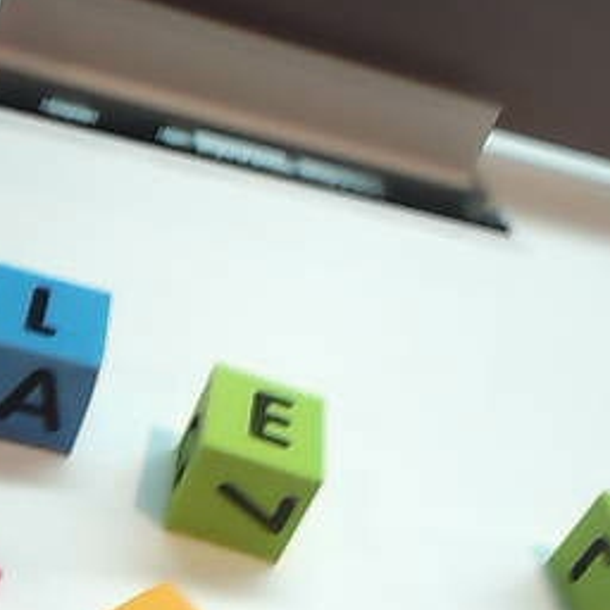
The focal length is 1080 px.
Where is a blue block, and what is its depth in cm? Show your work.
Pixel: (41, 327)
Opposite edges: (12, 439), (54, 278)
Size in pixels = √((54 − 12)² + (439 − 278)²) = 166 px
Physical size ≈ 6.8 cm
Depth = focal length × physical size / size in pixels = 1080 × 6.8 / 166 = 44.2 cm
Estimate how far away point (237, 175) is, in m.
0.698
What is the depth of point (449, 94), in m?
0.804
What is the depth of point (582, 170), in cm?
94.7
